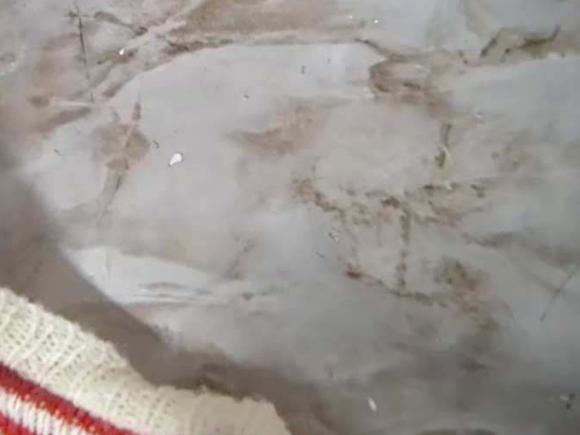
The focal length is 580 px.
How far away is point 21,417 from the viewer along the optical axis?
0.136 m

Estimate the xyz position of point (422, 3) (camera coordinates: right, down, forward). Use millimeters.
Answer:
(35, -54, 156)

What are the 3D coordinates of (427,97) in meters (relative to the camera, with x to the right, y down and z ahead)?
(0.035, -0.030, 0.153)

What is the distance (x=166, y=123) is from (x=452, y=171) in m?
0.077

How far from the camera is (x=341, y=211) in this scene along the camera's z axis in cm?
15.2

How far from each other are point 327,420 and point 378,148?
0.063m

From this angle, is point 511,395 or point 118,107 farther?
point 118,107

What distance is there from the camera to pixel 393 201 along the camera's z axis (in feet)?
0.495

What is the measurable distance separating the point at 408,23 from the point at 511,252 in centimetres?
6.0

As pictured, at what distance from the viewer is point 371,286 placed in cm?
14.9

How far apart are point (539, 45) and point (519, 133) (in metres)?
0.022

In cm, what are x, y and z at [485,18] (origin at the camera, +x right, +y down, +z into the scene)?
(5.0, -4.9, 15.3)

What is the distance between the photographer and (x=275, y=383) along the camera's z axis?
5.88 inches

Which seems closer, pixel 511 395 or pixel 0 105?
pixel 511 395

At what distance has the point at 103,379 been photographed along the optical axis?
0.137 meters

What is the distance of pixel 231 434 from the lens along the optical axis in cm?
13.5

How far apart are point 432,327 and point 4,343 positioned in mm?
99

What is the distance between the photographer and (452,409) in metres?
0.144

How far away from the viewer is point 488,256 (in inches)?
5.77
